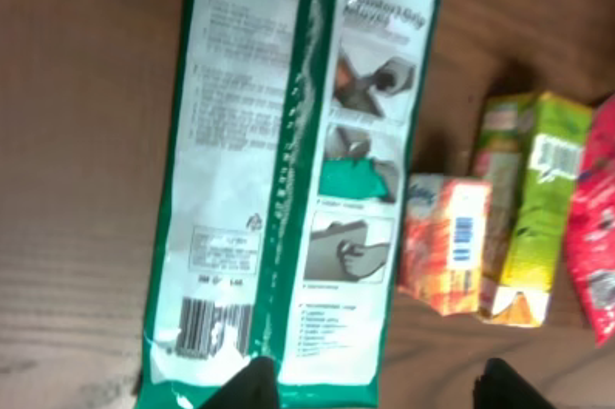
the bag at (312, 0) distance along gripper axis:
21.5 centimetres.
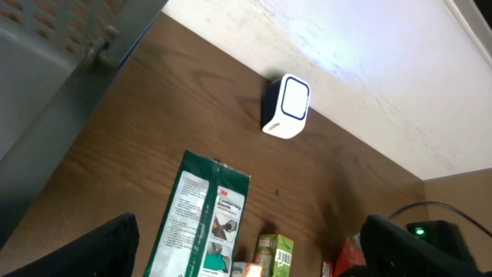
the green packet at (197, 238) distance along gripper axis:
21.0 centimetres.
